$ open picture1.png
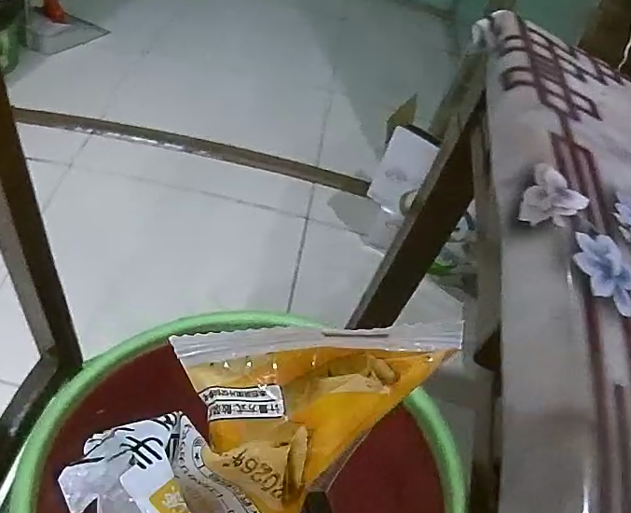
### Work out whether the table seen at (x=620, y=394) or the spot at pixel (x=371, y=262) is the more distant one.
spot at pixel (x=371, y=262)

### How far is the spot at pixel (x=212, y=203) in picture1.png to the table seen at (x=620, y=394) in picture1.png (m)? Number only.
1.123

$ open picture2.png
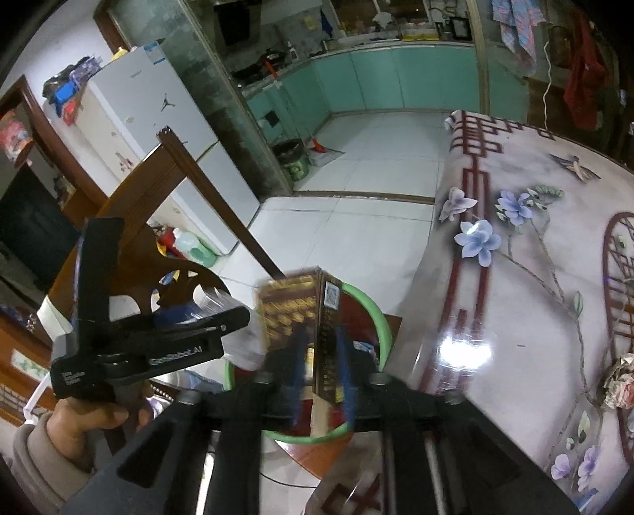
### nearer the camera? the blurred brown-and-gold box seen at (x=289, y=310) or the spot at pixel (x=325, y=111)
blurred brown-and-gold box seen at (x=289, y=310)

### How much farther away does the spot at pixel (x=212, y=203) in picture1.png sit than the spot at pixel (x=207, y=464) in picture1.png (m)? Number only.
1.213

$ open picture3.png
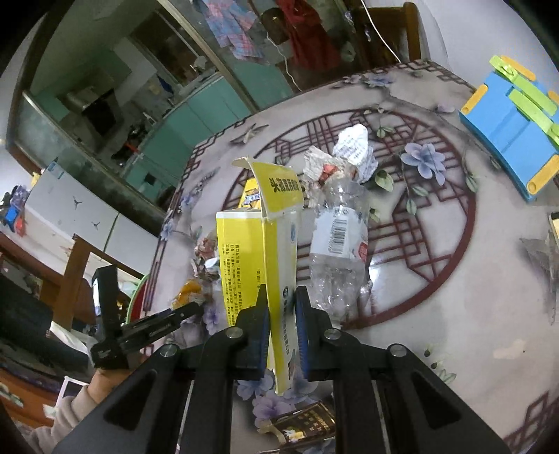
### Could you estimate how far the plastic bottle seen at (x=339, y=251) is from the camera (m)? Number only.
0.201

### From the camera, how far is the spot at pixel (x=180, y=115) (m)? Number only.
2.208

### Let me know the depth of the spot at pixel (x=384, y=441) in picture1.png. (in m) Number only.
0.325

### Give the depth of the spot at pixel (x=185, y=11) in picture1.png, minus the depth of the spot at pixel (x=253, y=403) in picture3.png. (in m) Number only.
1.708

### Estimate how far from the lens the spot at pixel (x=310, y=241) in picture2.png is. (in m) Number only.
1.360

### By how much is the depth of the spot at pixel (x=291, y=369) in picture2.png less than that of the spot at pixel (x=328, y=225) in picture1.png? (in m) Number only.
1.267

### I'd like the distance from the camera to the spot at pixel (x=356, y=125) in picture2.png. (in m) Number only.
2.053

